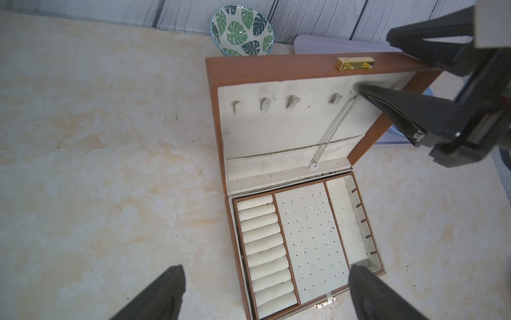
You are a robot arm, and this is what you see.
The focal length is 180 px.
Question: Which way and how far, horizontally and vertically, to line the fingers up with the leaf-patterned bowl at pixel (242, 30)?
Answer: 41 millimeters to the left / 163 millimeters up

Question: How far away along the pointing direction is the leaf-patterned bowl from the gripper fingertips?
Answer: 401 millimeters

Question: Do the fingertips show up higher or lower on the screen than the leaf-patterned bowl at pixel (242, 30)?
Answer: lower

